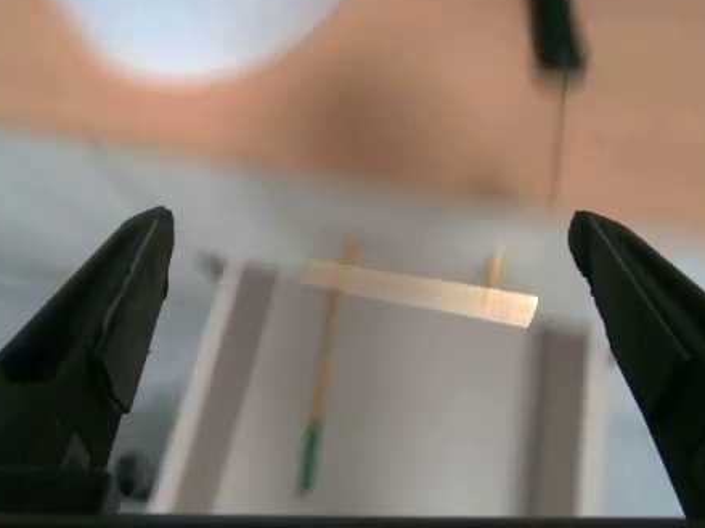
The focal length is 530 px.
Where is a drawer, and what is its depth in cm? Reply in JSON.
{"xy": [464, 429], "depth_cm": 58.9}
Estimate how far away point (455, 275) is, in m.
0.322
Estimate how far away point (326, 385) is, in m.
0.620
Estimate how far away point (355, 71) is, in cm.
23.5
